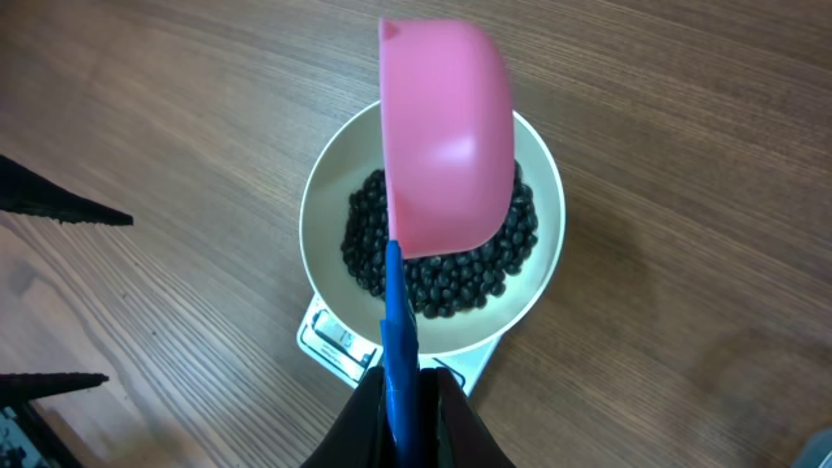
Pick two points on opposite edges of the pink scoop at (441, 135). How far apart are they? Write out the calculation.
Real size ≈ 4.1 cm
Opposite edges: (384, 139), (512, 132)
Apparent size = √((512 − 384)² + (139 − 132)²) = 128 px
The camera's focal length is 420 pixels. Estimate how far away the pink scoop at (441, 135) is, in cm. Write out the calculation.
Distance from the camera = focal length × real size ÷ apparent size = 420 × 4.1 ÷ 128 = 13.5 cm
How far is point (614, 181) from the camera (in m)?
0.320
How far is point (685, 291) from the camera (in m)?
0.295
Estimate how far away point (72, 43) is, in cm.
55.7
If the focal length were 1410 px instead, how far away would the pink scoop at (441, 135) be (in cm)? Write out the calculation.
Distance from the camera = focal length × real size ÷ apparent size = 1410 × 4.1 ÷ 128 = 45.2 cm
